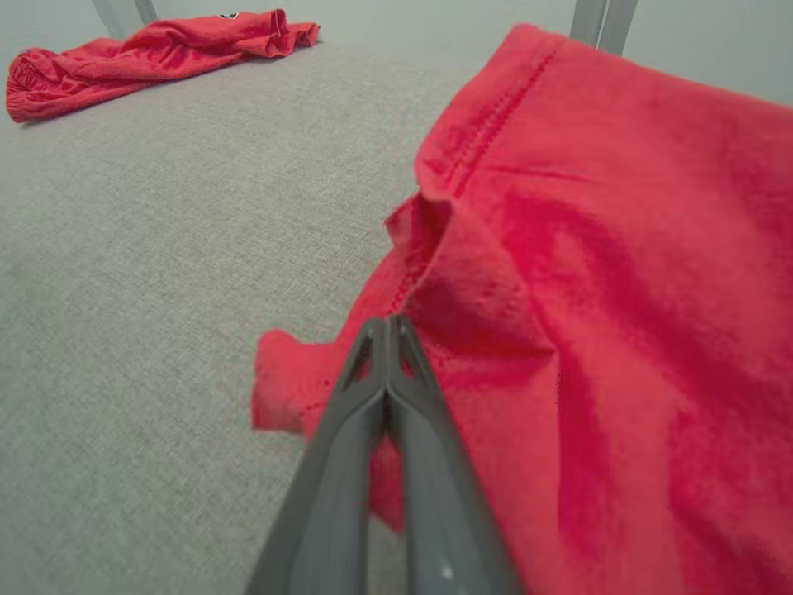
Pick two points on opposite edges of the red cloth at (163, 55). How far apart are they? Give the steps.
Actual size ≈ 31.7 cm
Edge pixels: (7, 90), (314, 23)
Size in pixels = √((314 - 7)² + (90 - 23)²) = 314 px
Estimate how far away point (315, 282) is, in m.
0.17
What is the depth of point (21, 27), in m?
0.66
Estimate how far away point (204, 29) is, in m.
0.36
